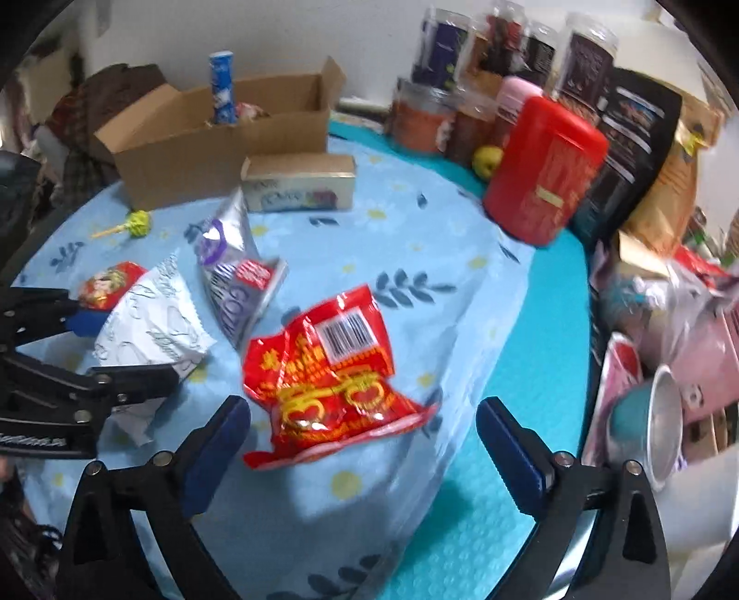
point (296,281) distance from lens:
20.1 cm.
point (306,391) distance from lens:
13.0 cm.
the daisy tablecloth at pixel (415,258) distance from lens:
22.7 cm.
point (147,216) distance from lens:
21.0 cm.
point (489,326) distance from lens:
18.3 cm.
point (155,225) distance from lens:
22.6 cm.
